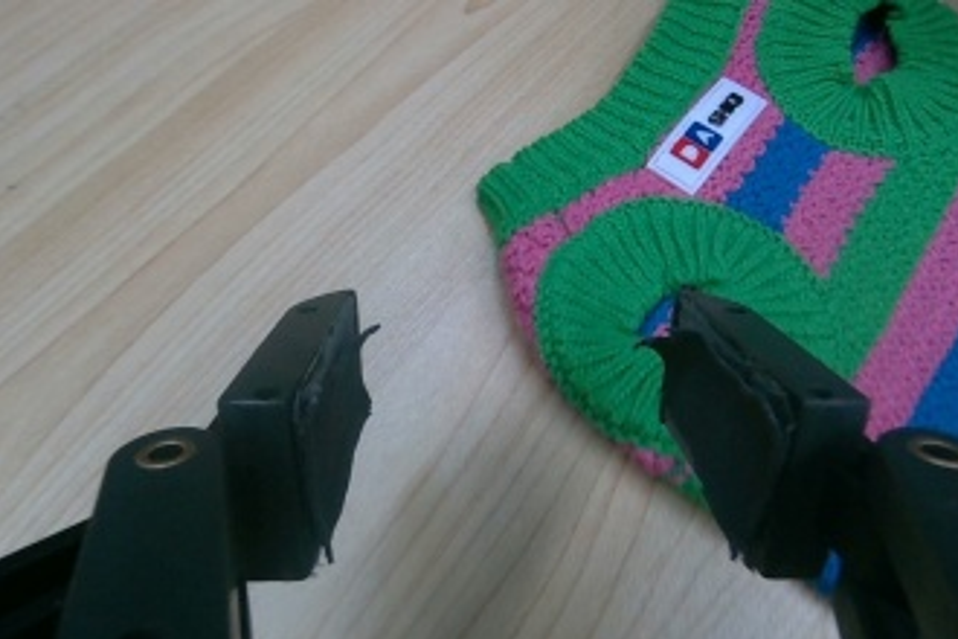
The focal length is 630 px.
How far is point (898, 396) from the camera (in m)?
0.132
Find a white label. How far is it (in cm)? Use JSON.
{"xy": [695, 149], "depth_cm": 16.0}
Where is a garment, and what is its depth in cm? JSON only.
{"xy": [849, 187], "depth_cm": 15.6}
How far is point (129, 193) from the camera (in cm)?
16.5
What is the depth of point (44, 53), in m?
0.186
